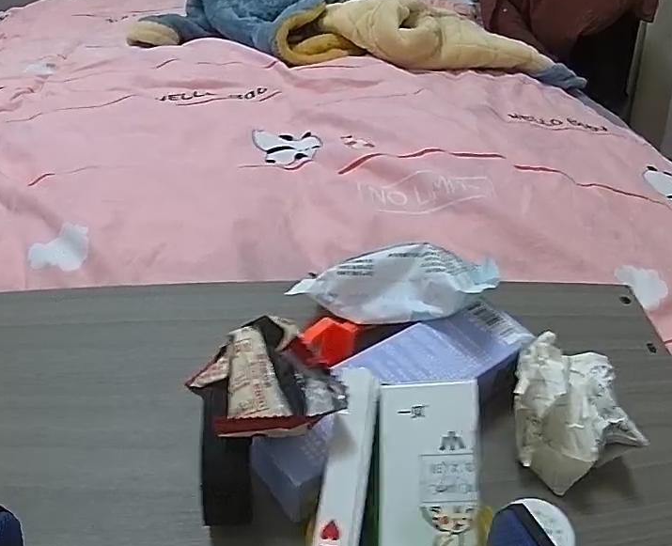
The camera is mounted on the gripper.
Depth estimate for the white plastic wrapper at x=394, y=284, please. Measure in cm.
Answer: 30.6 centimetres.
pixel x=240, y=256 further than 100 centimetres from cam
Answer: no
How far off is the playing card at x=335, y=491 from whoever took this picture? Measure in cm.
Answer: Around 19.6 centimetres.
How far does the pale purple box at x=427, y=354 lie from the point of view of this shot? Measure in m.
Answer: 0.271 metres.
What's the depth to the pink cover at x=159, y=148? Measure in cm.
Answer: About 66.6 centimetres from the camera.
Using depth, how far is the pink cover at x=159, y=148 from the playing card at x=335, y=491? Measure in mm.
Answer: They're about 565 millimetres apart.
